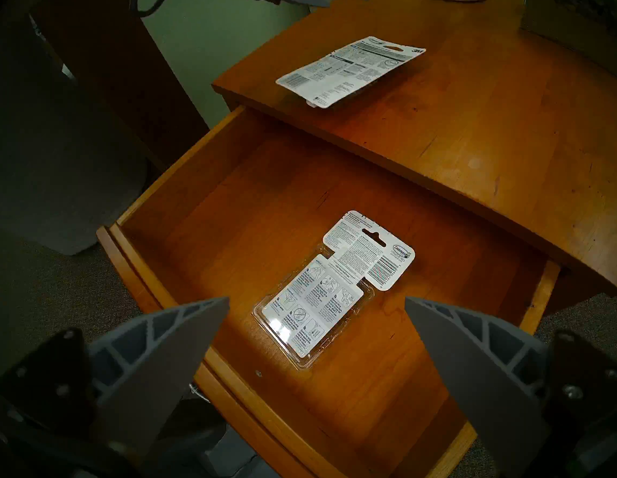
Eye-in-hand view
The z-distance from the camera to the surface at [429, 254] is 30.6 centimetres.
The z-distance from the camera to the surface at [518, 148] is 22.8 centimetres.
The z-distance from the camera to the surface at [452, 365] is 7.6 centimetres.
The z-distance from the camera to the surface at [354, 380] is 26.6 centimetres.
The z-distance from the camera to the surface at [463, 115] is 25.9 centimetres.
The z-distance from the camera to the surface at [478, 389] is 6.4 centimetres.
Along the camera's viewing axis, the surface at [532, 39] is 30.3 centimetres out.
